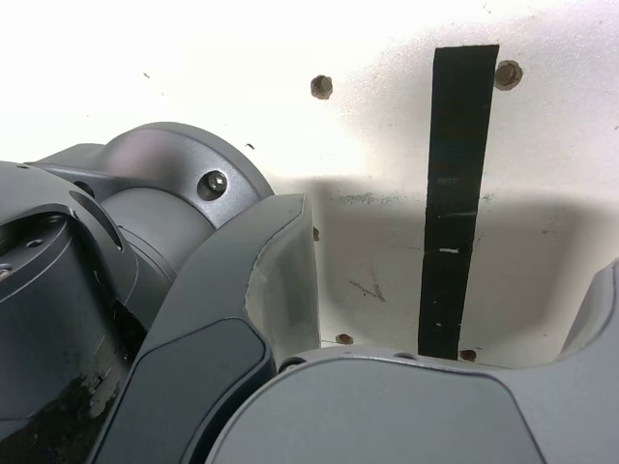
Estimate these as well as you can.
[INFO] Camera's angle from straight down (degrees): 35°
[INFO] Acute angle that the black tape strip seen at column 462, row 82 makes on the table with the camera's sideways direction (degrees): 84°
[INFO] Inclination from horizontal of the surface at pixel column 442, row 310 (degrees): 0°
